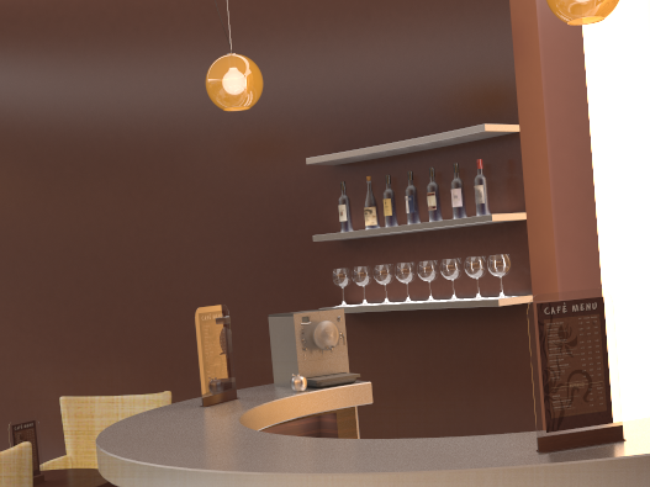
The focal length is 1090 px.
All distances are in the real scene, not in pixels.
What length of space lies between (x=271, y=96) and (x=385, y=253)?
49.8 inches

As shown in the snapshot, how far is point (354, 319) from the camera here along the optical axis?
21.3 feet

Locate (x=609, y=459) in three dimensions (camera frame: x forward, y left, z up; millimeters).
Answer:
(2659, -706, -534)

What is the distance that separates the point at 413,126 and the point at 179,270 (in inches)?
78.1

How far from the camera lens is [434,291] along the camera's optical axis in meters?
6.07

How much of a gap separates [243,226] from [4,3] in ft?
7.88

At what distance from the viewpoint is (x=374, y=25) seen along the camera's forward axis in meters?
6.30

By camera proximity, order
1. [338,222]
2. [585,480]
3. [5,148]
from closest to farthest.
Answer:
[585,480] < [338,222] < [5,148]

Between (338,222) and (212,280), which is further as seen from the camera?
(212,280)

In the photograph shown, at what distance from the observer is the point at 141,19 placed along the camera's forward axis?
7299 mm

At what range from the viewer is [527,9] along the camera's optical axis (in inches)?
223

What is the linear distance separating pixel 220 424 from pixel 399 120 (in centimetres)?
275

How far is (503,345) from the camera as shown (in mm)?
5710

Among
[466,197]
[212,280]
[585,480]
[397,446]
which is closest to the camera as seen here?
[585,480]

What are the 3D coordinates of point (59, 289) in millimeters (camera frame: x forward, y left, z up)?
(7590, 1822, -317)

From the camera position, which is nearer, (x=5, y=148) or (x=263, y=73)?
(x=263, y=73)

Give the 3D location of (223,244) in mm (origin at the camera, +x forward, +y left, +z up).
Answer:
(7033, 645, -10)

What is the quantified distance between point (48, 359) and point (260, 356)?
5.50 ft

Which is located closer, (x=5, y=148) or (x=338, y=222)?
(x=338, y=222)

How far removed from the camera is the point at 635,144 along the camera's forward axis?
5.92 metres

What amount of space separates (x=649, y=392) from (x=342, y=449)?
3271 mm

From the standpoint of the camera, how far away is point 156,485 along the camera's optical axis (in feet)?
10.4

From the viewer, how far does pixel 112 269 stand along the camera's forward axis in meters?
7.43
